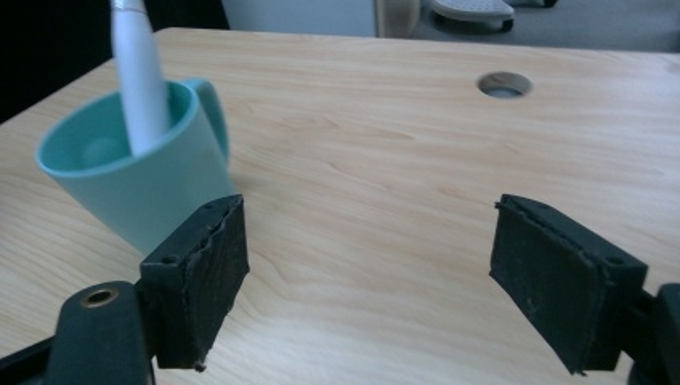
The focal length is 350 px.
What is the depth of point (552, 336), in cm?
7.6
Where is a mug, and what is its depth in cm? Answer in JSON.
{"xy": [132, 172], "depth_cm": 17.6}
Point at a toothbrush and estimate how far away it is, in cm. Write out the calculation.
Location: (138, 72)
Endpoints: (119, 78), (161, 72)
Size in the image = √((161 - 119)² + (78 - 72)²) = 42 px
Actual size ≈ 2.3 cm
Distance = focal length · actual size / size in the image = 350 · 2.3 / 42 = 19.2 cm
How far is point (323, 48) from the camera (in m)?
0.456
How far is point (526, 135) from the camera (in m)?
0.289
